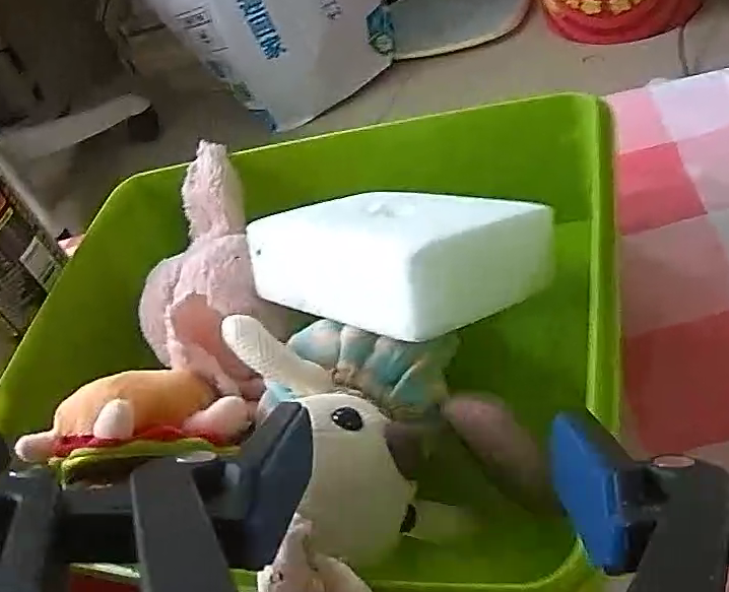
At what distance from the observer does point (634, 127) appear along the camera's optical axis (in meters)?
0.359

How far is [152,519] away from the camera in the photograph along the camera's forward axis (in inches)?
3.24

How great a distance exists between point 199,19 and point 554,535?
98.7 centimetres

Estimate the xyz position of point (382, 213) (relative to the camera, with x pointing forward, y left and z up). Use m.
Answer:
(0.260, -0.006, 0.028)

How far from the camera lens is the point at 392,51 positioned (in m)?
1.139

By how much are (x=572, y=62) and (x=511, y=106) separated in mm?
752

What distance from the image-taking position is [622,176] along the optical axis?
33.8cm

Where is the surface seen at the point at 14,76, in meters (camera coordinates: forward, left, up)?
(1.533, 0.801, 0.479)

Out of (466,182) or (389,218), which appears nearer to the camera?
(389,218)

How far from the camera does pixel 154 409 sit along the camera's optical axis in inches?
9.69

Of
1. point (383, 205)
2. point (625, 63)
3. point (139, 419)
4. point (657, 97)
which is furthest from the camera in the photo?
point (625, 63)

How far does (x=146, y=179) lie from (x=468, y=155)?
166 millimetres

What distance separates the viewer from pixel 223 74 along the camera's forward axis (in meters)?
1.125

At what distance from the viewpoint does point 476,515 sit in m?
0.244

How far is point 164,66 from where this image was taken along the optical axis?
4.320 feet

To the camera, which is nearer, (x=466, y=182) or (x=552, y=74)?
(x=466, y=182)

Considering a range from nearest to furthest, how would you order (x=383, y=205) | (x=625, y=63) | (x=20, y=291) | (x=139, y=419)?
(x=139, y=419), (x=383, y=205), (x=20, y=291), (x=625, y=63)

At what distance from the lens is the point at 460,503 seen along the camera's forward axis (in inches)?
9.83

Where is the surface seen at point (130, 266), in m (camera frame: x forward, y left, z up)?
(0.374, 0.120, 0.014)

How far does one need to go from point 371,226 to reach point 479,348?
0.082 metres

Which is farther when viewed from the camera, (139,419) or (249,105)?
(249,105)

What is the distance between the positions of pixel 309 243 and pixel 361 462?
92mm

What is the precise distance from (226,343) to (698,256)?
0.189m
